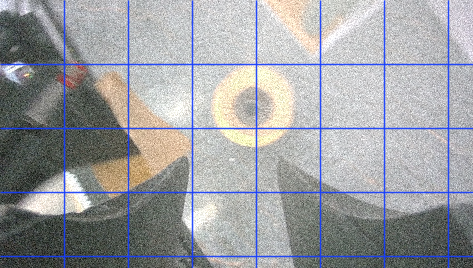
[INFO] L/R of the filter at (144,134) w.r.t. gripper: left
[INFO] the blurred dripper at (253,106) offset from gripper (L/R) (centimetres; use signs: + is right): 3.1
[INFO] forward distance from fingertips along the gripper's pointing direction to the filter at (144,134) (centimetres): 4.5
